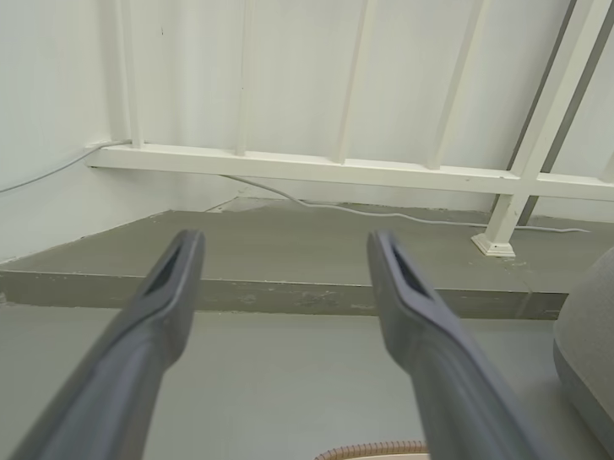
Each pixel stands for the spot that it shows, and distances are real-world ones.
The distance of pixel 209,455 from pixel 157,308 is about 0.548 metres.
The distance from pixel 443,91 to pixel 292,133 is 0.374 metres.
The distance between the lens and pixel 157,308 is 0.084 metres.
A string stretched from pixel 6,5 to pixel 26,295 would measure 0.472 metres.
